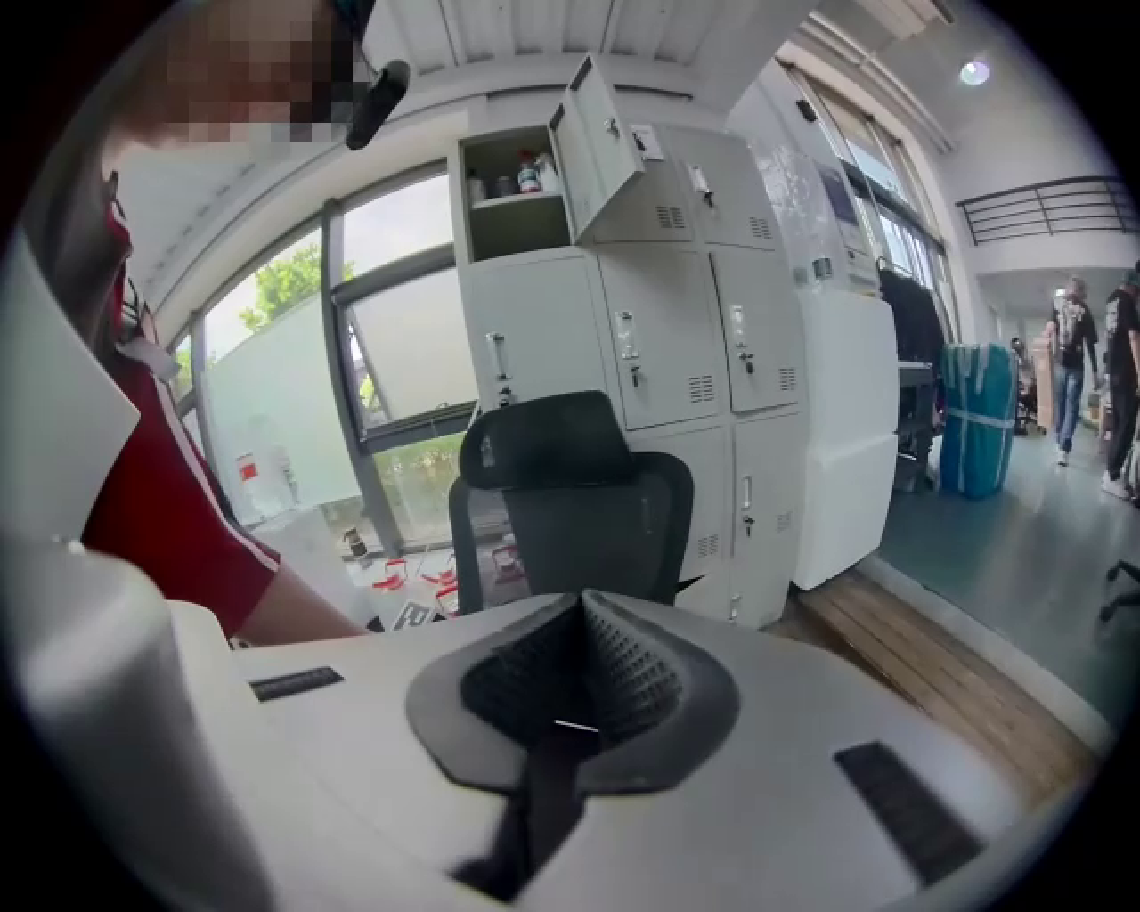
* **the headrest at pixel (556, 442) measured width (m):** 0.17
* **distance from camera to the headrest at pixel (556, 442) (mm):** 499
